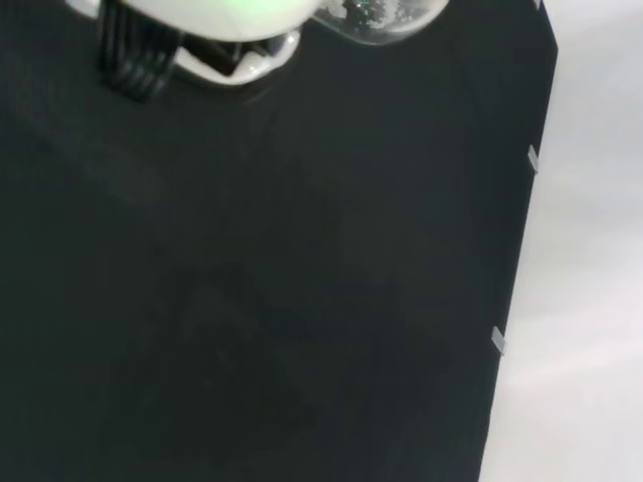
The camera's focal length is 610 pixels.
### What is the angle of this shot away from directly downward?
54 deg

